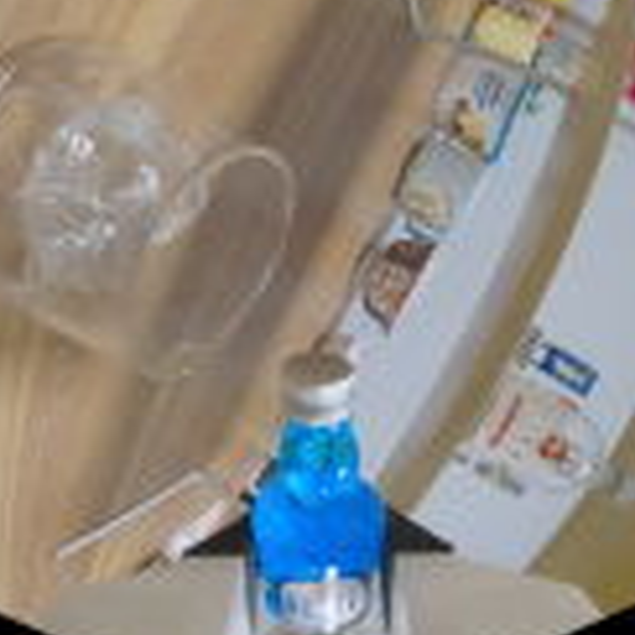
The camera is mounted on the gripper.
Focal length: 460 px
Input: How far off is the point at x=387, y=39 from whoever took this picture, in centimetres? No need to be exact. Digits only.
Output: 31
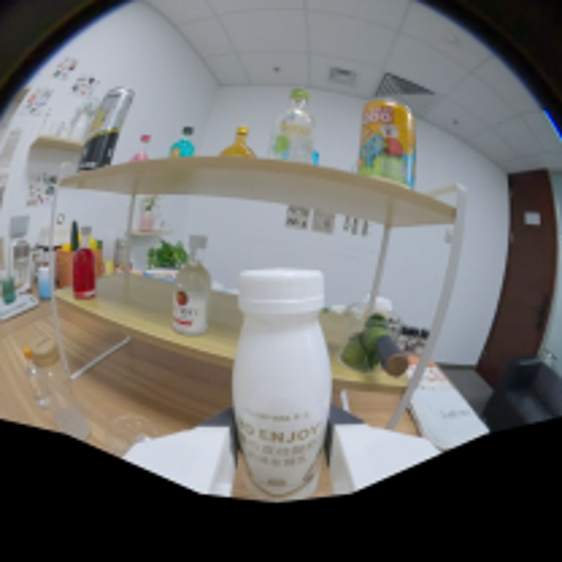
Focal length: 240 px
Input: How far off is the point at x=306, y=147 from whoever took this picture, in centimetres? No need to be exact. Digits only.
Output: 18
